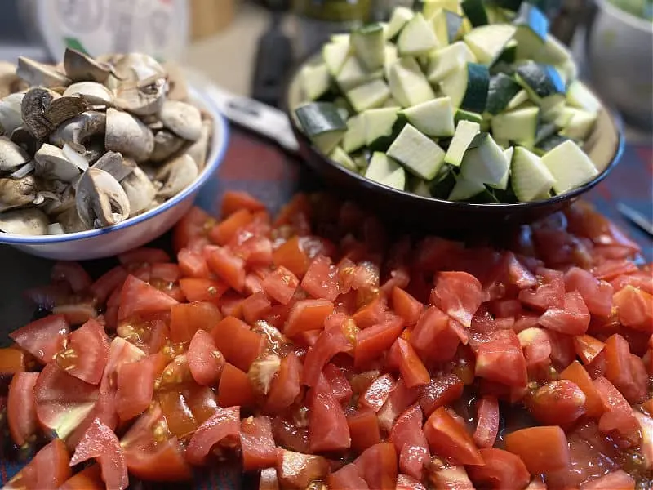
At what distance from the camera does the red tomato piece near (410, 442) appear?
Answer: Looks like 0.399m.
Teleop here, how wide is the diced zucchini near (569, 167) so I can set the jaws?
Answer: 0.026m or so.
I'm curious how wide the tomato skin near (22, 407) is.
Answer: Close to 0.013m.
